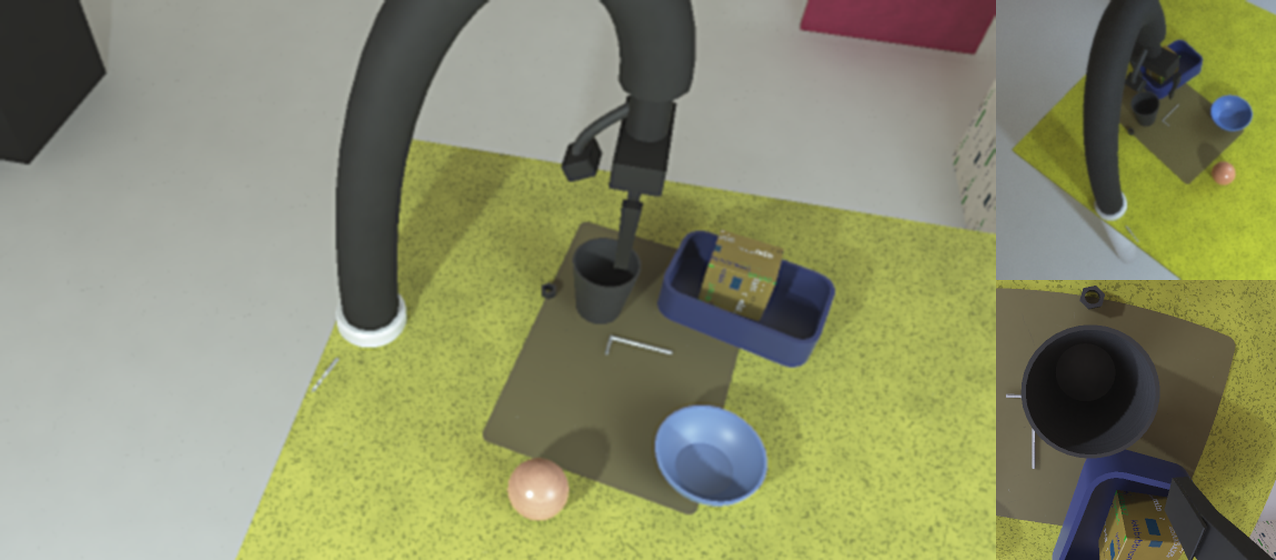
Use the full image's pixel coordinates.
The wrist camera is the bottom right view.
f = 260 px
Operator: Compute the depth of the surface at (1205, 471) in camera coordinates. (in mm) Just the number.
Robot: 311
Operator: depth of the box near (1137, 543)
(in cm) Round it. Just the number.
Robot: 22
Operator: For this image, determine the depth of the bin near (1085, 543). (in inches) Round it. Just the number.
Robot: 12
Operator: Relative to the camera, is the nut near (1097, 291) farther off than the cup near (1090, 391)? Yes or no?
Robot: no
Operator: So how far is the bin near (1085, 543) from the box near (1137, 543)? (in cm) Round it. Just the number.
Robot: 12
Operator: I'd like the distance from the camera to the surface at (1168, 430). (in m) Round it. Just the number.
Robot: 0.28
